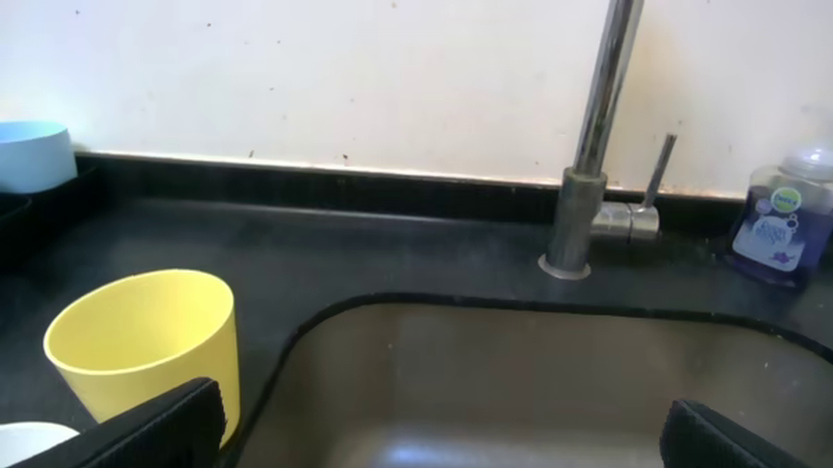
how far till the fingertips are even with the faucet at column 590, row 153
30.0 cm or so.
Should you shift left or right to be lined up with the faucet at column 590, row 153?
Easy: right.
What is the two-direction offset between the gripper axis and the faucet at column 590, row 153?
You'd move 11.6 cm right and 2.7 cm down.
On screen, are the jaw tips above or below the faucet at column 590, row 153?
The jaw tips appear below the faucet at column 590, row 153 in the image.
